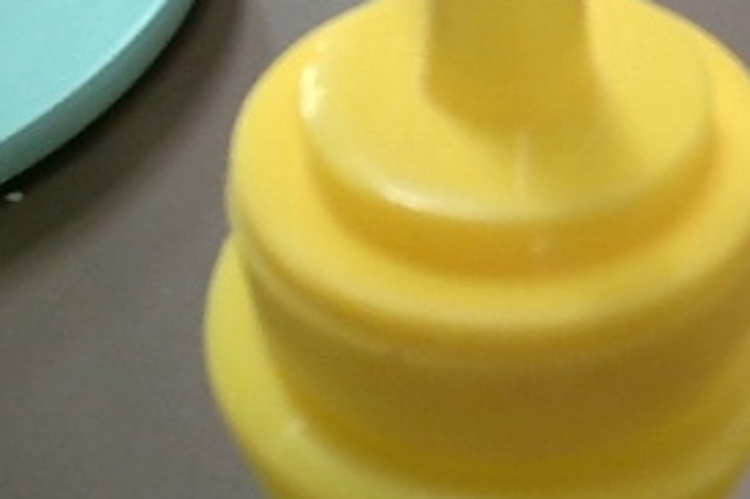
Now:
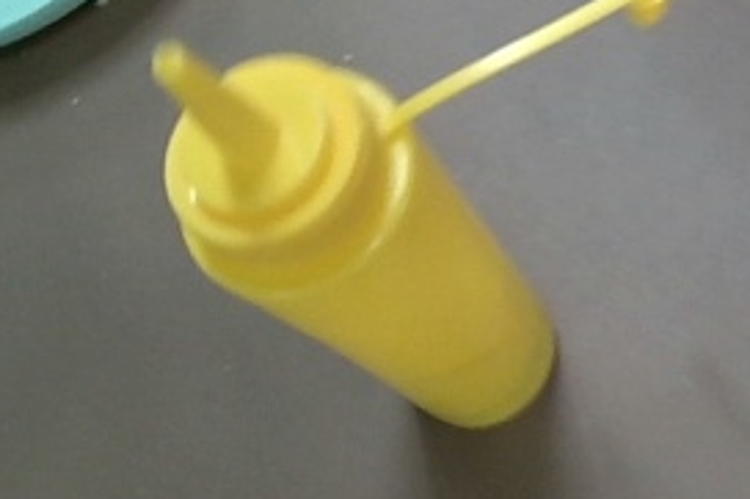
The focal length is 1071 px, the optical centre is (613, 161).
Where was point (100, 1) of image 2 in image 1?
[10, 195]
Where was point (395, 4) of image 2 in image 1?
hidden
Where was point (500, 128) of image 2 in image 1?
hidden
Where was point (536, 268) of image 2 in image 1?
out of view
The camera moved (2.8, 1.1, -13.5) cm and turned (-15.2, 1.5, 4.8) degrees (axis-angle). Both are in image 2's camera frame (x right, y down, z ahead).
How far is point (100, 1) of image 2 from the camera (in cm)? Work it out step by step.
Same point in image 1: (10, 195)
Lens distortion: small
With the camera's turn undone = (10, 195) rotated by (15.2, -1.5, -4.8) degrees = (-48, -41)
Parallax in x = -48 - 100 = -148 px
Pixels from centre = -48 - 613 = -661 px
Depth = (focal length · move right - pixels from centre · move ahead) / parallax = (1071 · 2.8 - (-661) · (-13.5)) / (-148) = (2998.8 - 8923.5) / (-148) = -5924.7 / (-148) = 40.0 cm
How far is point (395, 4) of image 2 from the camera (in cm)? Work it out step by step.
Same point in image 1: hidden, so can't triangulate
Depth by eye ≈ 38.4 cm
